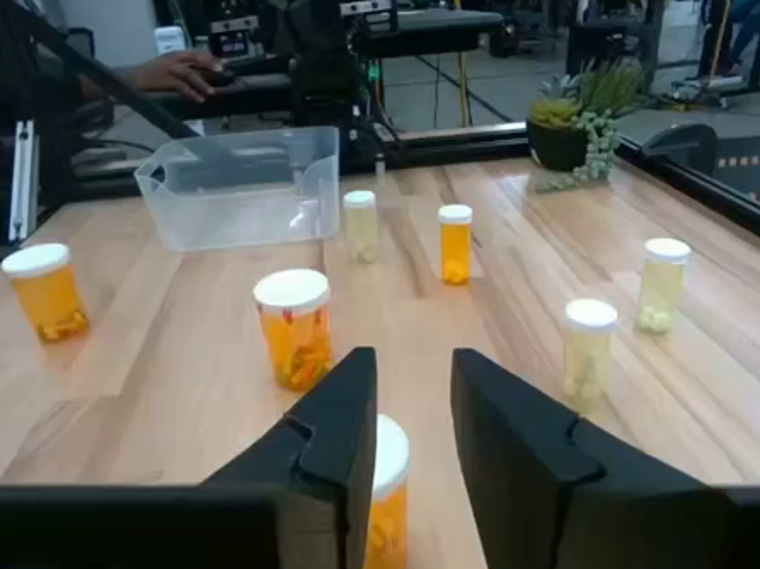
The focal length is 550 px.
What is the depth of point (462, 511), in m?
0.265
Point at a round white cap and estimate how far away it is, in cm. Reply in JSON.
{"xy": [392, 442], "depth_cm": 21.8}
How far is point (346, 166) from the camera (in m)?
0.714
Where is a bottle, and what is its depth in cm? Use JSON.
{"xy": [457, 213], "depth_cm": 43.2}
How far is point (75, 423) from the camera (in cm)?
33.8
